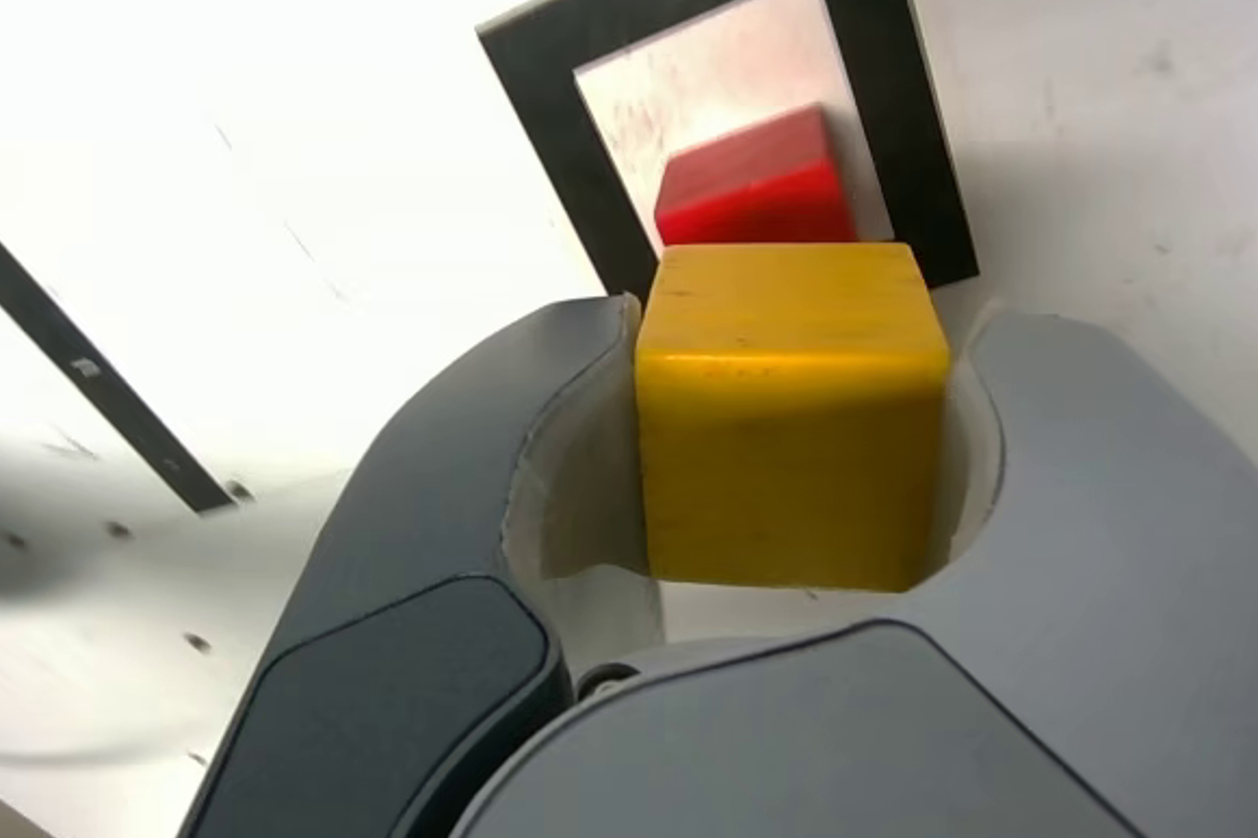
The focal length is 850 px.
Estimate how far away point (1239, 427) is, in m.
0.24
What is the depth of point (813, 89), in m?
0.20
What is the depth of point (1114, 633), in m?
0.06
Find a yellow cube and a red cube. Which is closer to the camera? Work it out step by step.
Yellow cube: at (793, 360), depth ≈ 10.5 cm
Red cube: at (765, 182), depth ≈ 17.7 cm
Comparison: 10.5 < 17.7
Closer: yellow cube
